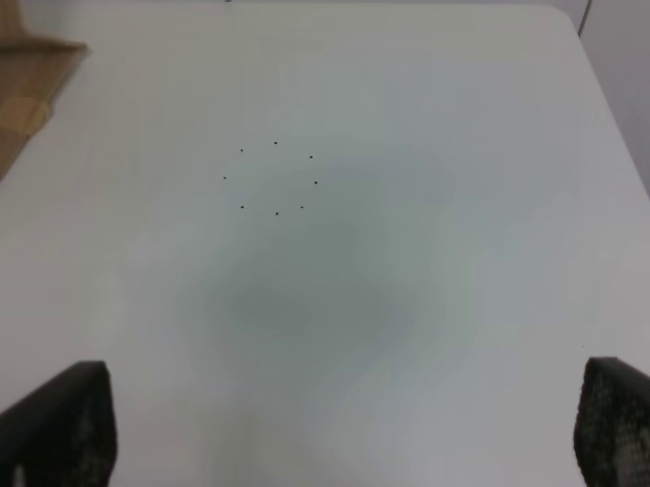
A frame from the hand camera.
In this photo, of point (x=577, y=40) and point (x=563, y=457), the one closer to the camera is point (x=563, y=457).
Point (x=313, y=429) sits 15.0 inches from the camera.
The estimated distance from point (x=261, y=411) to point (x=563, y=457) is 7.3 inches.
